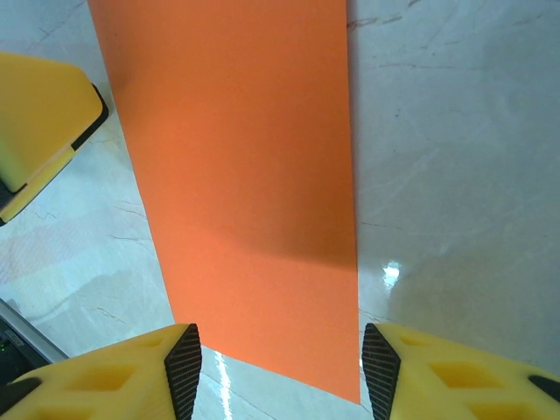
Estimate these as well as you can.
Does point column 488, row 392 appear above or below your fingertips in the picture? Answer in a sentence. Point column 488, row 392 appears below the fingertips in the picture.
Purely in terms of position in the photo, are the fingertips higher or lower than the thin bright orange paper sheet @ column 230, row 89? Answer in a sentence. In the photo, the fingertips appear lower than the thin bright orange paper sheet @ column 230, row 89.
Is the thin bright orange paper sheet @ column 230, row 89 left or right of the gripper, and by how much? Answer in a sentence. The sideways correction needed to align the end effector with the thin bright orange paper sheet @ column 230, row 89 is 1.5 centimetres to the left.
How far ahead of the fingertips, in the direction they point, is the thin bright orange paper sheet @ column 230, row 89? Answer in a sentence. Along where the gripper points, the separation between its tips and the thin bright orange paper sheet @ column 230, row 89 is 4.0 centimetres.
